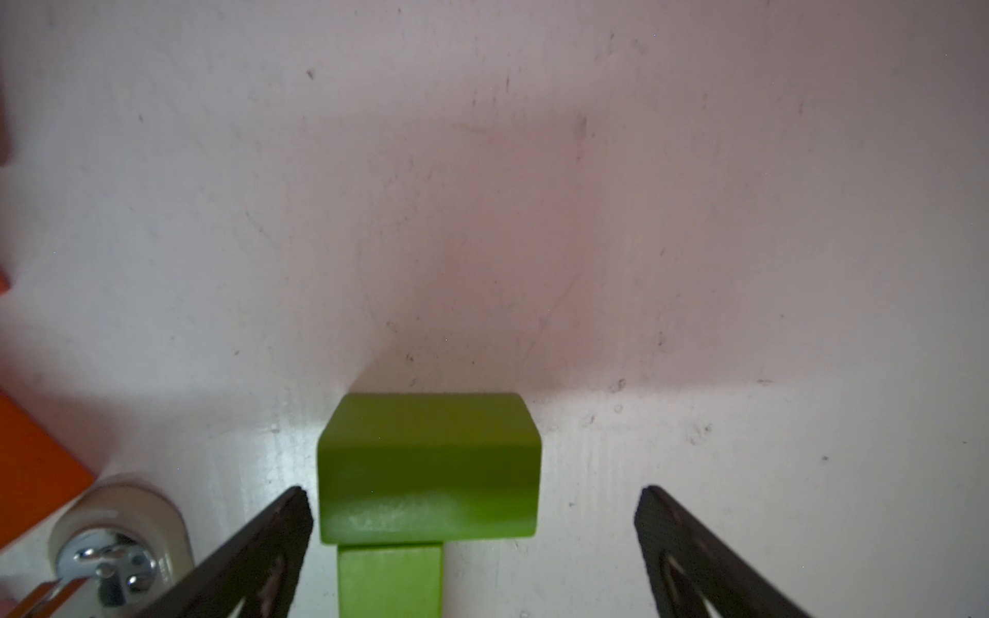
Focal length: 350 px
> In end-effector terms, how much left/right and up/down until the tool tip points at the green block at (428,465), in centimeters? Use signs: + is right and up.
[-1.5, +0.9]
